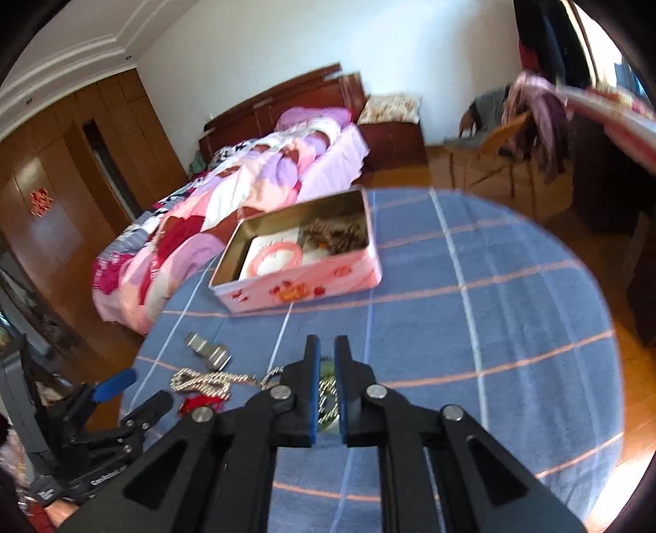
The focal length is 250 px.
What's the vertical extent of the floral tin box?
5 cm.
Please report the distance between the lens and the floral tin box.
34 cm.
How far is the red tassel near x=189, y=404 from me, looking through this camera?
21 cm.
